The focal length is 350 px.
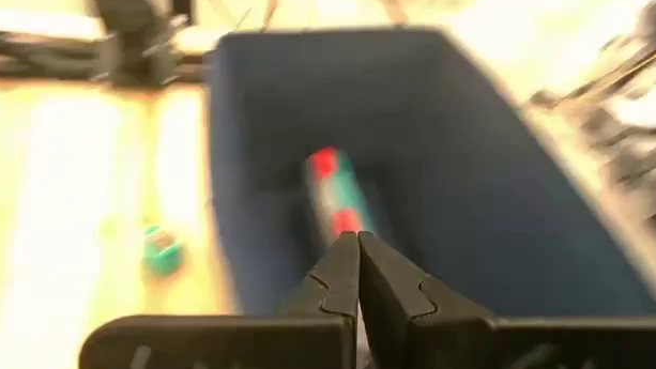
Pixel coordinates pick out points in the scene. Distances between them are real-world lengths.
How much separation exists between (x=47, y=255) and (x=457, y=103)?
0.52 metres

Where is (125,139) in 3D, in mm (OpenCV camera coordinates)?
(-316, -70, 536)

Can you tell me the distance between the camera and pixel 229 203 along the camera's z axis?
276mm

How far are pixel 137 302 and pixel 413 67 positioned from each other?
1.419 ft

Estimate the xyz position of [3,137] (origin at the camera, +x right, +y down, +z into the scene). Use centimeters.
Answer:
(-46.1, -6.7, 48.4)

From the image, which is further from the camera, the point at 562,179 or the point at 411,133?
the point at 411,133

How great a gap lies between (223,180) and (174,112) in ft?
1.25

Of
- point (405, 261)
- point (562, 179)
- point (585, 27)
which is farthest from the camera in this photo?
point (585, 27)

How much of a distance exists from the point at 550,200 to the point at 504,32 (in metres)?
3.70

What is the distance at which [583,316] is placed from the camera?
29.0 centimetres

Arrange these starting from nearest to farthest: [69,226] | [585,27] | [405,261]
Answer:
[405,261]
[69,226]
[585,27]

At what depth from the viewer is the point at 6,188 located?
444 millimetres

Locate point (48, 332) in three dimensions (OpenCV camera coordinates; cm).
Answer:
(-30.1, 15.9, 36.7)

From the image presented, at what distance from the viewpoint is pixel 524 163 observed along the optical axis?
32.9cm

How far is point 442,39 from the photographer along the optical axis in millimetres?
397

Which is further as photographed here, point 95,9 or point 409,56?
point 95,9

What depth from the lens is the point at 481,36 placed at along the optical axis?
317.3cm

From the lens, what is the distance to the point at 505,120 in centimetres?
34.6

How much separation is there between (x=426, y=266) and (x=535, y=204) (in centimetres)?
18.5

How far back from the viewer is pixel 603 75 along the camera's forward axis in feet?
10.55

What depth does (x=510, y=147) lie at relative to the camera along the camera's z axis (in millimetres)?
342

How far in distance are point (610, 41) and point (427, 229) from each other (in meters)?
4.19

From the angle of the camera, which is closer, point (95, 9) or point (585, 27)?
point (95, 9)
